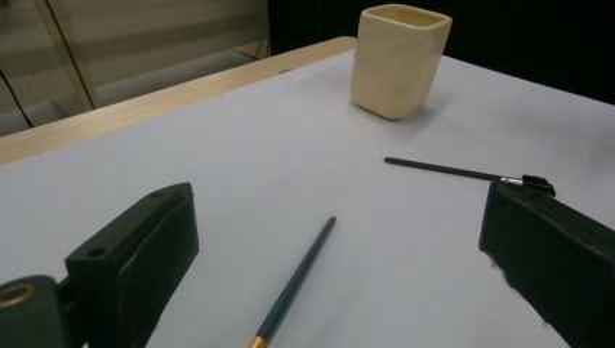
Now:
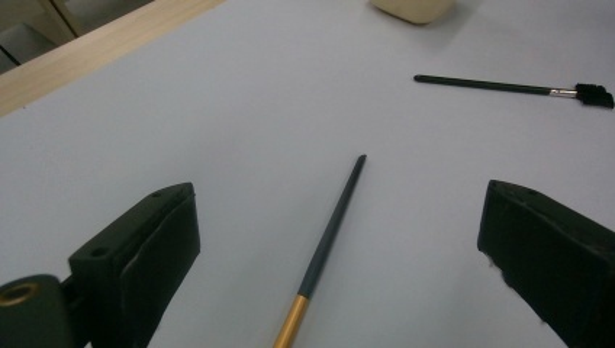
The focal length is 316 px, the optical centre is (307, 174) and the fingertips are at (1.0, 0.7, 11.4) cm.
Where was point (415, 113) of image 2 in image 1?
[383, 188]
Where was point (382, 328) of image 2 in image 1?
out of view
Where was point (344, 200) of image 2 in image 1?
[312, 253]
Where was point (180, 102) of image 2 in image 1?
[175, 162]
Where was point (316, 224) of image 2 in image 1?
[284, 272]
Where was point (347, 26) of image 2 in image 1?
[330, 117]
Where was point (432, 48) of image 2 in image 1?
[402, 139]
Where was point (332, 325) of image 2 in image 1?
out of view
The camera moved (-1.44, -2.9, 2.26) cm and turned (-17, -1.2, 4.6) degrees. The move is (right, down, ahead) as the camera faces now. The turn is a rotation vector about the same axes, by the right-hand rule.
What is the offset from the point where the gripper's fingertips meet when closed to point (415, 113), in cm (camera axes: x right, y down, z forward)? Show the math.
Same point in image 1: (383, 188)
Lens distortion: small
Without the rotation = (383, 188) rotated by (17, 1.2, -4.6) degrees = (390, 86)
Disparity in y = 86 - 113 = -27 px
Pixels from centre = 86 - 174 = -88 px
Depth = (focal length × move down - pixels from centre × move ahead) / disparity = (316 × (-2.9) - (-88) × 2.26) / (-27) = (-916.4 - (-198.88)) / (-27) = -717.52 / (-27) = 26.6 cm
Right of the camera = (x - centre x) × depth / focal length = (415 - 307) × 26.6 / 316 = 9.1 cm
Down from the camera = (y - centre y) × depth / focal length = (113 - 174) × 26.6 / 316 = -5.1 cm
From the fingertips = (right, down, depth) - fingertips = (9.1, -5.1, 26.6) - (1.0, 0.7, 11.4) = (8.1, -5.8, 15.2) cm
If I closed now, would that point be between the fingertips? no
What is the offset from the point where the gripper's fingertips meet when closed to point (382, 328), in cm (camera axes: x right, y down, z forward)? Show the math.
Same point in image 1: out of view, so can't triangulate
Depth by eye ≈ 17.0 cm
Right of the camera = (x - centre x) × depth / focal length = (382 - 307) × 17.0 / 316 = 4.0 cm
Down from the camera = (y - centre y) × depth / focal length = (328 - 174) × 17.0 / 316 = 8.3 cm
From the fingertips = (right, down, depth) - fingertips = (4.0, 8.3, 17.0) - (1.0, 0.7, 11.4) = (3.0, 7.6, 5.6) cm
If I closed now, would that point be between the fingertips? no
